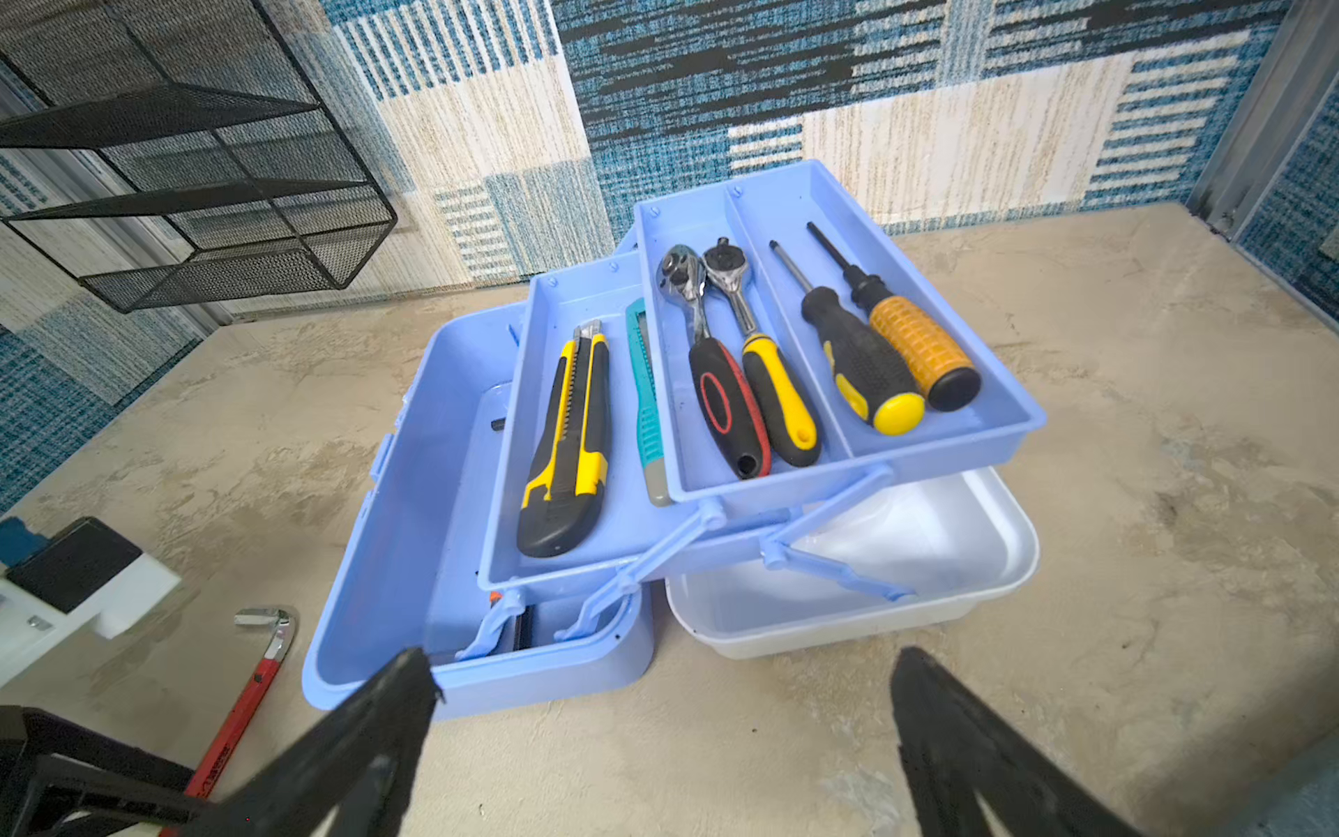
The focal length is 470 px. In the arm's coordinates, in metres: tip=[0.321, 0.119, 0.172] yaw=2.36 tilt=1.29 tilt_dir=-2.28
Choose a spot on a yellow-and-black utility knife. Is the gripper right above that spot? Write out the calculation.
Yellow-and-black utility knife: at (569, 466)
Going straight down, the gripper lands at: (739, 820)
Gap right in the picture ~ -0.057 m
Gap up in the picture ~ 0.113 m
Picture right, in the arm's axes = (cos(yaw), sin(yaw)) = (cos(2.36), sin(2.36)) = (-0.710, 0.704)
Picture up, in the arm's axes = (-sin(yaw), cos(yaw)) = (-0.704, -0.710)
Move = gap right * picture right + gap up * picture up = -0.057 * (-0.710, 0.704) + 0.113 * (-0.704, -0.710) = (-0.039, -0.120) m
New position = tip + move = (0.321, 0.119) + (-0.039, -0.120) = (0.282, -0.001) m
Length of the move = sqrt((-0.039)**2 + (-0.120)**2) = 0.126 m
Lined up (within 0.02 m)? 0.126 >= 0.02, so no
